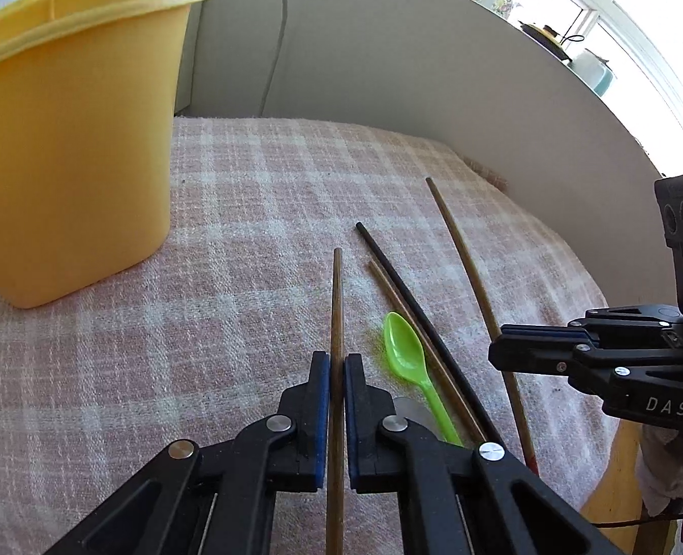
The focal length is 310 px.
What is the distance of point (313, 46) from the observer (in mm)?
326

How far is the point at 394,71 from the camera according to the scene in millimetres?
326

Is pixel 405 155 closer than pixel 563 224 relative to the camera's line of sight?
Yes

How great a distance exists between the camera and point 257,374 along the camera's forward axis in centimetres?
13.8

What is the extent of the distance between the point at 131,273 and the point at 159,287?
1.9 centimetres

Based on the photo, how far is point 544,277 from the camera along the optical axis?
0.863 ft

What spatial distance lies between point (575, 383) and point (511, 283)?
0.508 feet

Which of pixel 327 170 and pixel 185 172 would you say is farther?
pixel 327 170

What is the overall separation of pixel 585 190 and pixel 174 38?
478mm

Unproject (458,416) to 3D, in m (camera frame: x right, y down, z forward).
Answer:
(0.068, 0.080, 0.159)

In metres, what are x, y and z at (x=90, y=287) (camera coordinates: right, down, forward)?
(-0.132, 0.004, 0.126)

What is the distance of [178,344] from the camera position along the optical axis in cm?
13.1

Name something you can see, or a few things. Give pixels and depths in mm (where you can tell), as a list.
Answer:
- pale wall (383, 73): 332 mm
- plain wooden chopstick (336, 293)

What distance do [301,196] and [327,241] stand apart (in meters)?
0.04

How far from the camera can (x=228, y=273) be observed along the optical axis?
0.16 m

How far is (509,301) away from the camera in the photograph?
0.757 feet

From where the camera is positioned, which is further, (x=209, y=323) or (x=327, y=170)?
(x=327, y=170)

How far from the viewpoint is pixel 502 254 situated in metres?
0.26
